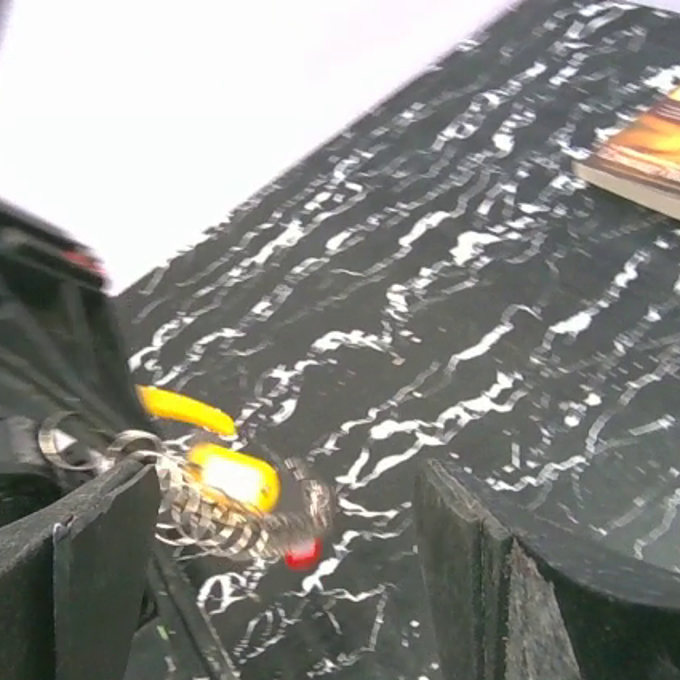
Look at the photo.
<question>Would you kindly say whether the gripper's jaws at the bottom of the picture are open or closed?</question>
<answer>The gripper's jaws are open, with a gap between them.</answer>
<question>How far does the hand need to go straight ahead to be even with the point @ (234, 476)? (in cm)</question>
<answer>5.0</answer>
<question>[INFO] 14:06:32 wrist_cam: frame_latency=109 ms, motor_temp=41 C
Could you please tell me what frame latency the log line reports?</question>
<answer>The log line reports a frame latency of 109 ms.</answer>
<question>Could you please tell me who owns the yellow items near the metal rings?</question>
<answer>I can't tell from the photo</answer>
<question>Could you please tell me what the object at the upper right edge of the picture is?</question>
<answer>A book</answer>
